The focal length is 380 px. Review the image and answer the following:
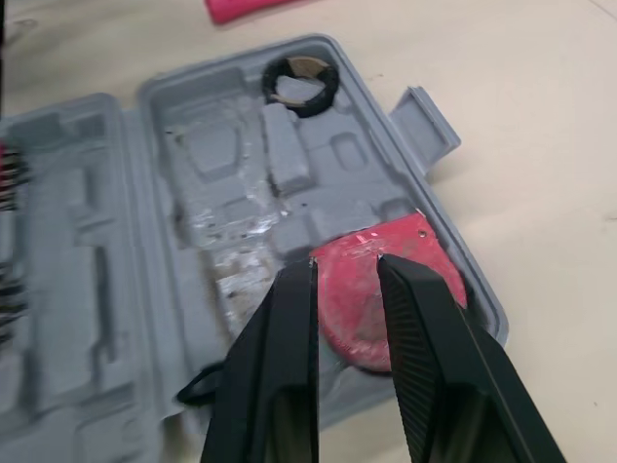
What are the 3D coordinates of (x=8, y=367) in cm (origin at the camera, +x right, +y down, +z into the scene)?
(-12.1, 5.5, 15.4)

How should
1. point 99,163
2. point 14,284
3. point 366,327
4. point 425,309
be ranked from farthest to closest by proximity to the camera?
point 99,163 > point 14,284 > point 366,327 > point 425,309

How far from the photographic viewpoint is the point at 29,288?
175mm

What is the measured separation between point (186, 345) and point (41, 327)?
69 mm

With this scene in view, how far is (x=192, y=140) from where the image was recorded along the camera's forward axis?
22.5 centimetres

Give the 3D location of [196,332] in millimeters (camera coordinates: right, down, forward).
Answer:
(-46, 42, 157)

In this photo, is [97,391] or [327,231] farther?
[327,231]

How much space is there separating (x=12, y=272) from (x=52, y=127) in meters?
0.09

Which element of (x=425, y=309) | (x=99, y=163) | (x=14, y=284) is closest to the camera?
(x=425, y=309)

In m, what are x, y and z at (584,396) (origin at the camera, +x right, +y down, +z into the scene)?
(0.109, 0.065, 0.149)

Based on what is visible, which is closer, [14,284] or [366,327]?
[366,327]

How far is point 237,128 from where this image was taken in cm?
23.1

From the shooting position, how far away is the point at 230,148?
0.726 feet

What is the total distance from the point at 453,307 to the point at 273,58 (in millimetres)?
203

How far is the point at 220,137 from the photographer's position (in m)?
0.23

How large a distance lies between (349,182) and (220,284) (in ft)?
0.27

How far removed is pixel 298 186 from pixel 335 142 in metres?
0.04

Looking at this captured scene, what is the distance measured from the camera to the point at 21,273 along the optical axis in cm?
17.7

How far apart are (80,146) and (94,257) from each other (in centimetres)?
8.1

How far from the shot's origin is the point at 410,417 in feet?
0.24

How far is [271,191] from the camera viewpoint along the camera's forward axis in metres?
0.20

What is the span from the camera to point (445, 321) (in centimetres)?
6.7

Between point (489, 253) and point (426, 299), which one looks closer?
point (426, 299)
